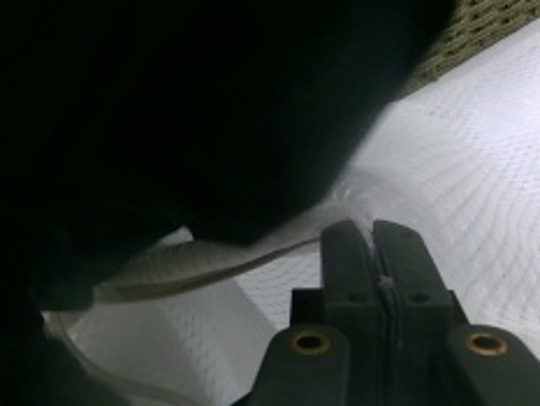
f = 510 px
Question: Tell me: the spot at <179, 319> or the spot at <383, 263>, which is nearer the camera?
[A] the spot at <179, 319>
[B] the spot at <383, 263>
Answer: [B] the spot at <383, 263>

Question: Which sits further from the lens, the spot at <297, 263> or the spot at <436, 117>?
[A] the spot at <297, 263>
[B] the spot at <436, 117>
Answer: [B] the spot at <436, 117>

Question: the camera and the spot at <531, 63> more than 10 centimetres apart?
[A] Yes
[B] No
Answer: [A] Yes

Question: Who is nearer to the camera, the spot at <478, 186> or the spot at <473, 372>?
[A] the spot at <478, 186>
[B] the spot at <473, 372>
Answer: [B] the spot at <473, 372>

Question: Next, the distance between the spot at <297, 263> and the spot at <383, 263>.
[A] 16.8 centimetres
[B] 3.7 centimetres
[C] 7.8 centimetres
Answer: [A] 16.8 centimetres

